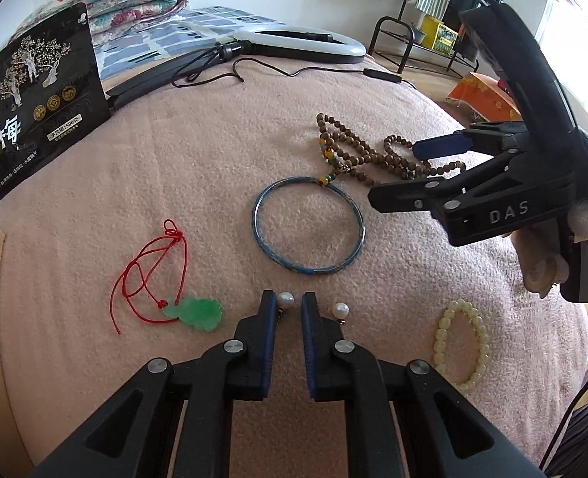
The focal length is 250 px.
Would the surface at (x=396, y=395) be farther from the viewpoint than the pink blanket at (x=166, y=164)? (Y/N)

N

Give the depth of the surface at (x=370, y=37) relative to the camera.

145.2 centimetres

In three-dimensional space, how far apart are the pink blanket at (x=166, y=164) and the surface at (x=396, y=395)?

19.4 centimetres

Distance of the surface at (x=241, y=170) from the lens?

16.6 centimetres

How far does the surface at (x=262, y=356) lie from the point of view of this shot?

7.4 centimetres

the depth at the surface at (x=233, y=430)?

8.6 centimetres

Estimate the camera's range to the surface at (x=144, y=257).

12.3 centimetres

